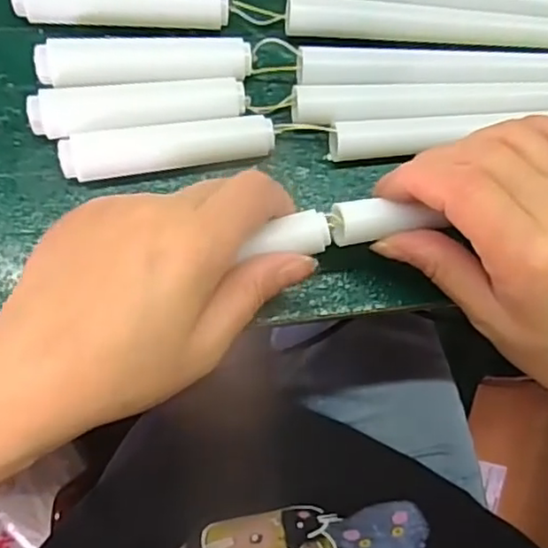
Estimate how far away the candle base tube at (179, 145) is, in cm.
27.1
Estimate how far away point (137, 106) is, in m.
0.260
